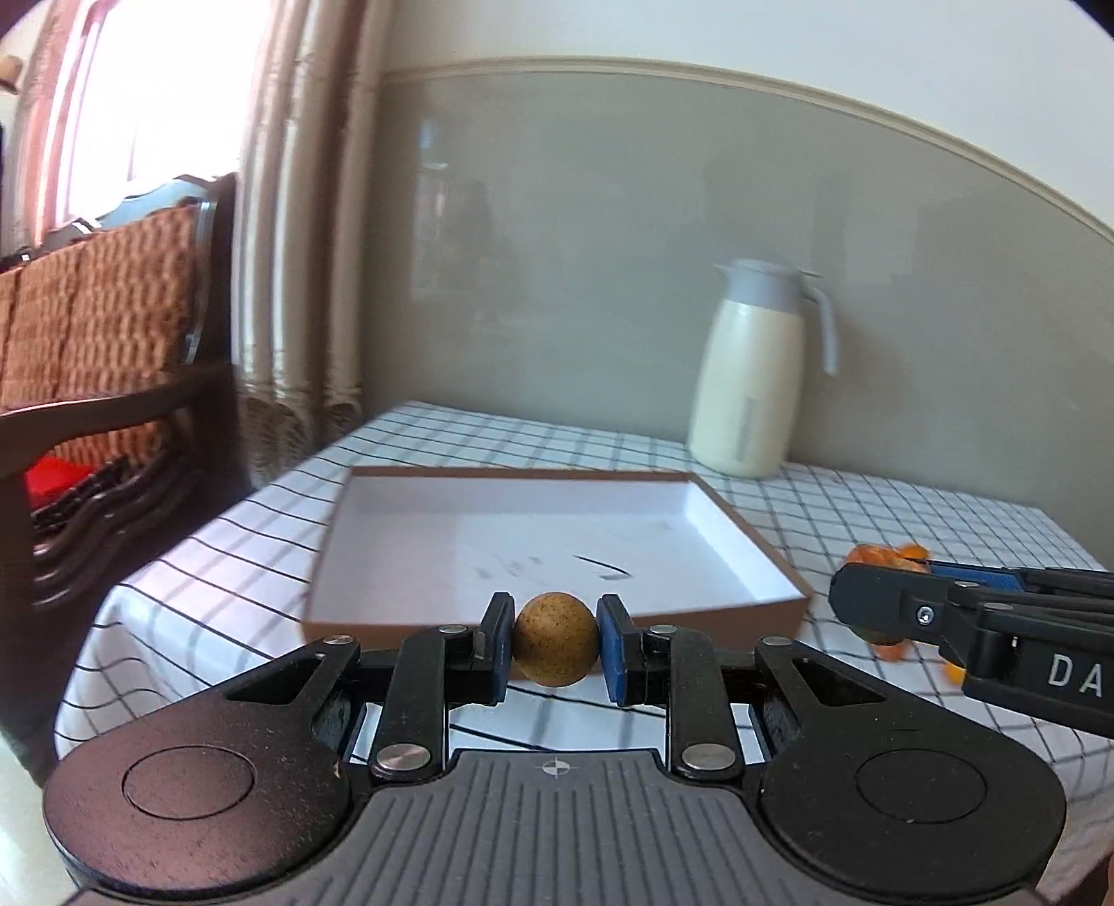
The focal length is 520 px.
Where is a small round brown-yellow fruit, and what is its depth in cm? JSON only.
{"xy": [555, 643], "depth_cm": 12.4}
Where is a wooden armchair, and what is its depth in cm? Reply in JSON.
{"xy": [145, 407], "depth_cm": 54.4}
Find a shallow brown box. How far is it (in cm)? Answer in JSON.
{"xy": [419, 548], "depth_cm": 40.8}
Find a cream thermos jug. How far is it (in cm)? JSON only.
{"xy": [752, 372], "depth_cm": 58.6}
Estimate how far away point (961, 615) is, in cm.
7.7
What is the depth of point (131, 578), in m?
0.31
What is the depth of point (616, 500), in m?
0.50
